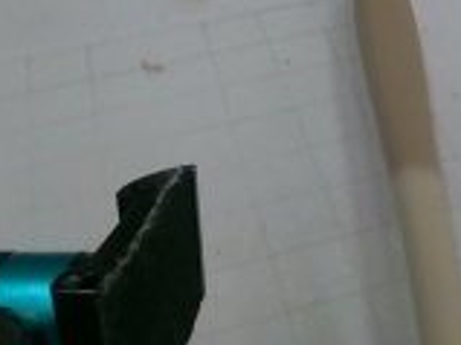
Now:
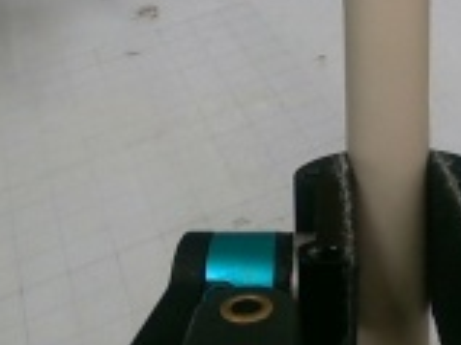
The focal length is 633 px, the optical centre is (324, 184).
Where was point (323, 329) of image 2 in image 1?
on the gripper
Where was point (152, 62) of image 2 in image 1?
[184, 93]
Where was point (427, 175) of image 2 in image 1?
on the gripper
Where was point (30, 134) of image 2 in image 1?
out of view
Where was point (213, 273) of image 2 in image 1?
on the gripper
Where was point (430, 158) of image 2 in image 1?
on the gripper
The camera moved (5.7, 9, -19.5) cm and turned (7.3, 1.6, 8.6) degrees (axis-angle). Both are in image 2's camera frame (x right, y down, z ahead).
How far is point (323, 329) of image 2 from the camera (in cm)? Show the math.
Same point in image 1: it moves with the camera, so can't triangulate
Depth ~ 7.7 cm
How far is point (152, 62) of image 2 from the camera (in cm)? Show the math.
Same point in image 1: (184, 93)
Lens distortion: small
Without the rotation = (184, 93) rotated by (-7.3, -1.6, -8.6) degrees = (161, 197)
Parallax in y = 197 - 62 = 135 px
Pixels from centre = 197 - 184 = 13 px
Depth = (focal length * move down - pixels from centre * move ahead) / parallax = (633 * 9 - 13 * (-19.5)) / 135 = (5697 - (-253.5)) / 135 = 5950.5 / 135 = 44.1 cm
